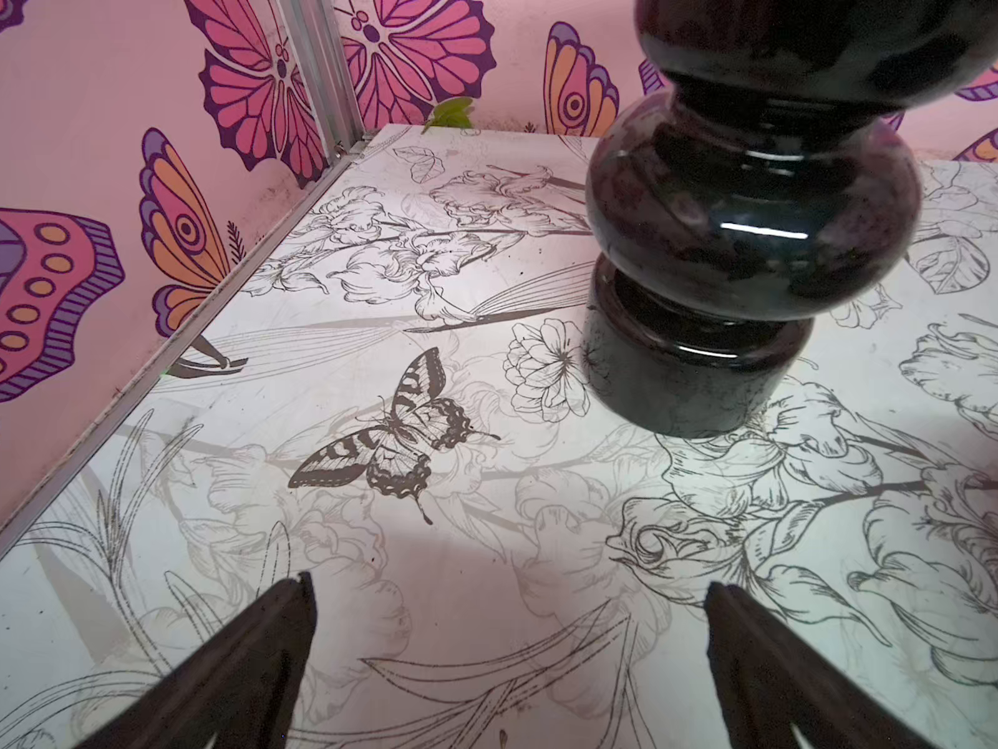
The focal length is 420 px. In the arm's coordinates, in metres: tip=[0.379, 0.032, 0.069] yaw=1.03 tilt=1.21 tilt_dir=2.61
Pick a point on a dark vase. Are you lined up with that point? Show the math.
Dark vase: pixel (756, 183)
Where the gripper would land, going straight down: (513, 662)
Gap right in the picture ~ 0.070 m
Gap up in the picture ~ 0.087 m
Picture right, in the arm's axes = (cos(yaw), sin(yaw)) = (cos(1.03), sin(1.03)) = (0.515, 0.857)
Picture up, in the arm's axes = (-sin(yaw), cos(yaw)) = (-0.857, 0.515)
Move = gap right * picture right + gap up * picture up = 0.070 * (0.515, 0.857) + 0.087 * (-0.857, 0.515) = (-0.039, 0.105) m
New position = tip + move = (0.379, 0.032) + (-0.039, 0.105) = (0.340, 0.137) m
Distance to move = sqrt((-0.039)**2 + 0.105**2) = 0.112 m
Lined up (within 0.02 m)? 0.112 >= 0.02, so no
